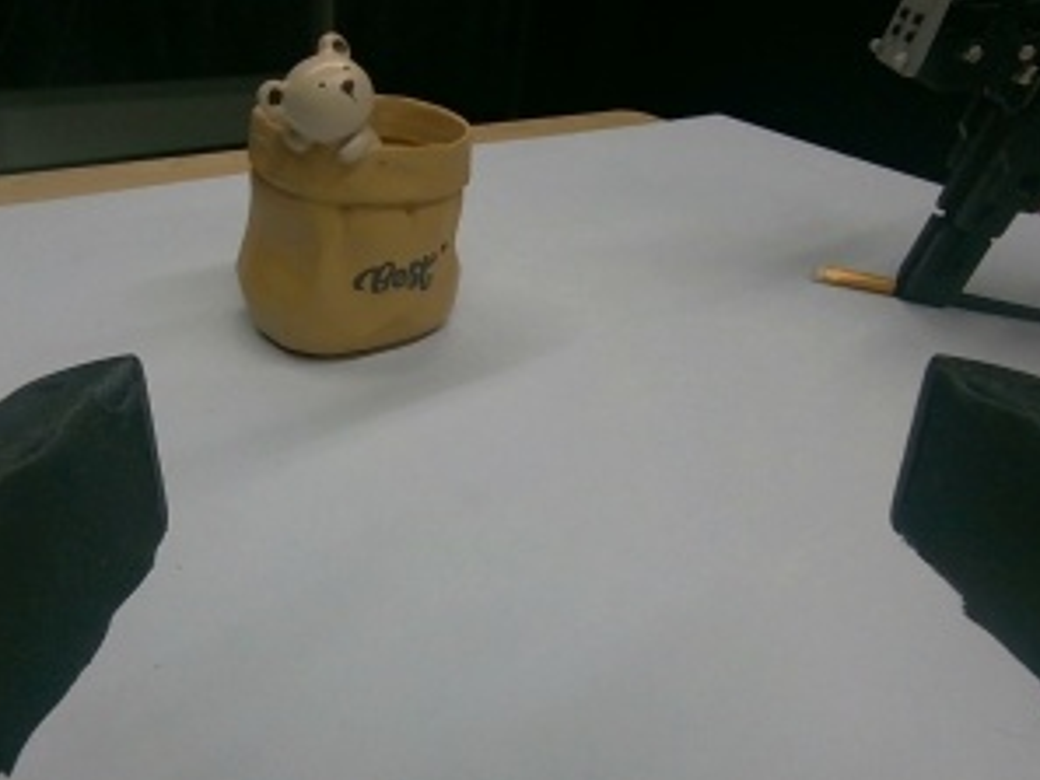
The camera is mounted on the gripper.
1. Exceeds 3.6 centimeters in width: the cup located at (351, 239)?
yes
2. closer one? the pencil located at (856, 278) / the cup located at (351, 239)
the cup
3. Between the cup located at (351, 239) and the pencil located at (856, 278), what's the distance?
roughly 27.7 centimeters
